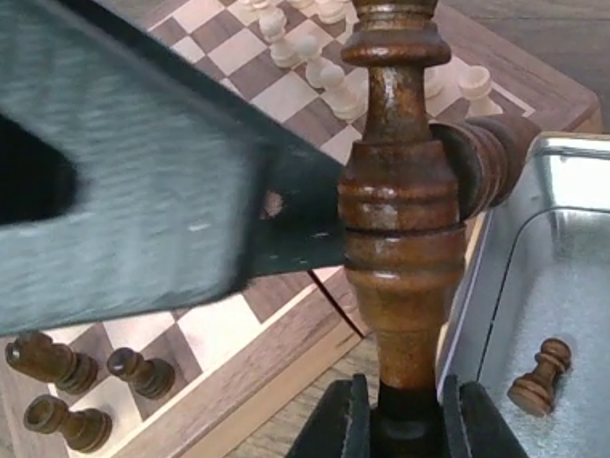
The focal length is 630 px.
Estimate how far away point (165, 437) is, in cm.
24.2
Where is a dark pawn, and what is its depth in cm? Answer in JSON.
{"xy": [149, 377], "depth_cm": 24.7}
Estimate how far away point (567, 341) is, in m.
0.240
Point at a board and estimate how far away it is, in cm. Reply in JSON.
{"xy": [245, 353], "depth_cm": 25.3}
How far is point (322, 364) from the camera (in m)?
0.260
